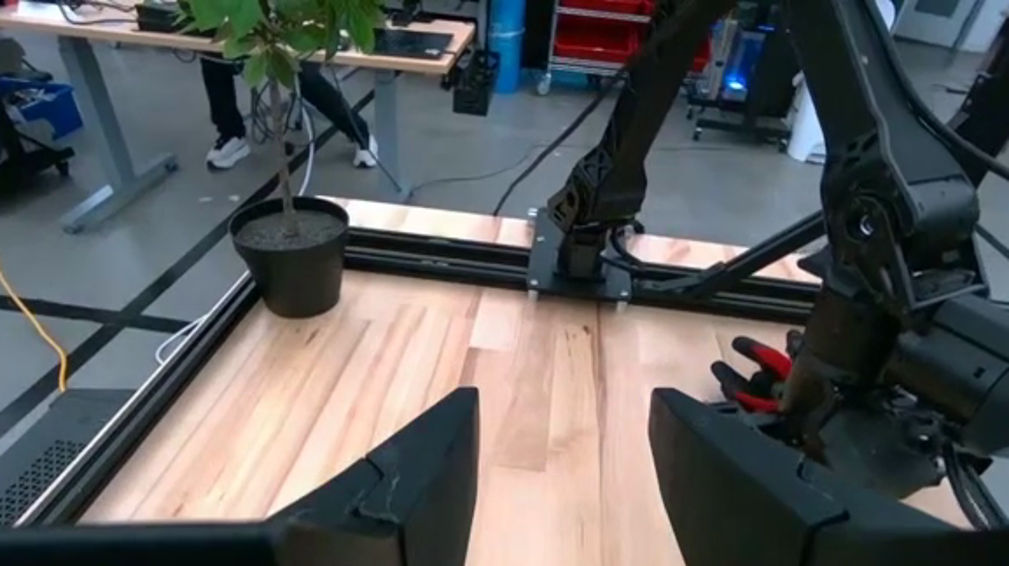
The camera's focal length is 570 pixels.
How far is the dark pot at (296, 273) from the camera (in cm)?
55.9
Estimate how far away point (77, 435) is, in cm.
66.6
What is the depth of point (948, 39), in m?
4.896
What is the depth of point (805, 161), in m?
3.682
